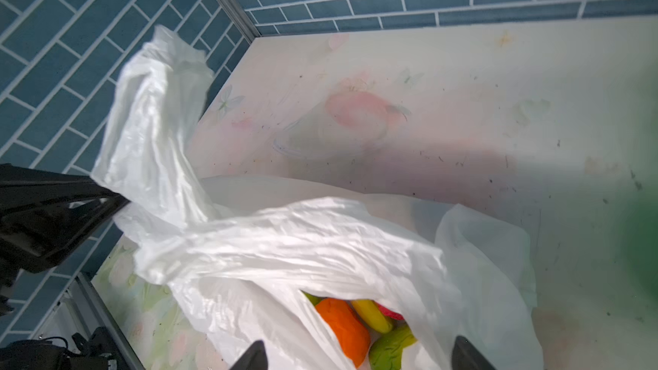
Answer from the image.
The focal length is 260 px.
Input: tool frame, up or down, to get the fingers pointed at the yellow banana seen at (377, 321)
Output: Go down.
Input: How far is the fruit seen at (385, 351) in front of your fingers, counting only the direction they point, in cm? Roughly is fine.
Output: Around 10 cm forward.
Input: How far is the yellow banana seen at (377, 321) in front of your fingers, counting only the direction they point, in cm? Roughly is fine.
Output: Around 12 cm forward.
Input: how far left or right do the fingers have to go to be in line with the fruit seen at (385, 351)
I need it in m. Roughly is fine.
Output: 0.03 m right, roughly.
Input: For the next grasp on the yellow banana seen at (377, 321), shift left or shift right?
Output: I'm going with right.
